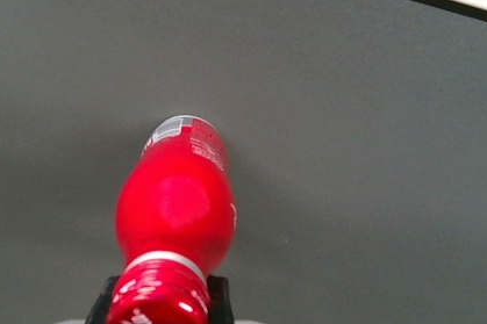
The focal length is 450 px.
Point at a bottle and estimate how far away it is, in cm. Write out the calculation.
Position in the image: (177, 214)
Endpoints: (118, 240), (227, 250)
Size in the image = √((227 - 118)² + (250 - 240)²) = 109 px
Actual size ≈ 4.4 cm
Distance from the camera = focal length · actual size / size in the image = 450 · 4.4 / 109 = 18.2 cm
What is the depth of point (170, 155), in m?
0.203
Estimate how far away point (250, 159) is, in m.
0.297
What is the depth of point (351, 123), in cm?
29.0
